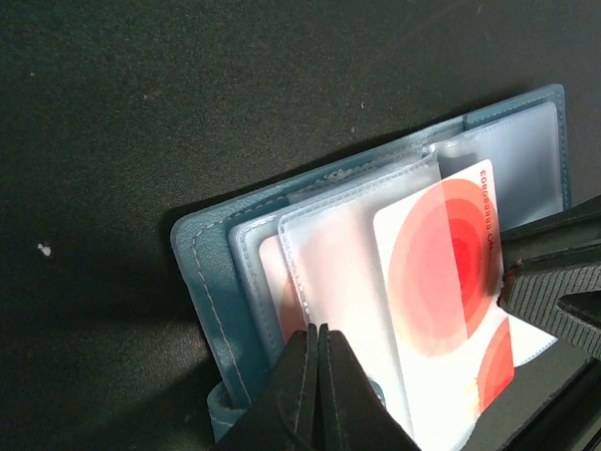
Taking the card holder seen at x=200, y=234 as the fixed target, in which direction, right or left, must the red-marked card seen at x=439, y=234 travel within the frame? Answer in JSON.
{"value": "left"}
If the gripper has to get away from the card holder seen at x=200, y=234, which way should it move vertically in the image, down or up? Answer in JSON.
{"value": "down"}
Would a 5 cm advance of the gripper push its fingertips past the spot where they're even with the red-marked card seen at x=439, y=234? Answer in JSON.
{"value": true}
